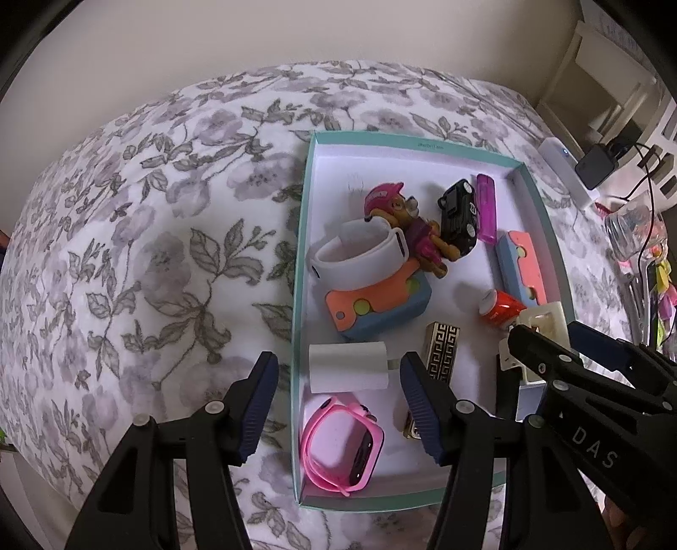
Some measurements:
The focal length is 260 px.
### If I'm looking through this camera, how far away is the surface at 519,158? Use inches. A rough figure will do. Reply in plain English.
I'd say 10 inches.

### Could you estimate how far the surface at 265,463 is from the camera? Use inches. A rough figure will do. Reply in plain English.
Estimated at 6 inches.

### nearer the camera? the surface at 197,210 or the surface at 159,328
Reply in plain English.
The surface at 159,328 is closer.

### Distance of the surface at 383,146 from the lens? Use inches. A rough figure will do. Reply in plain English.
Its depth is about 9 inches.

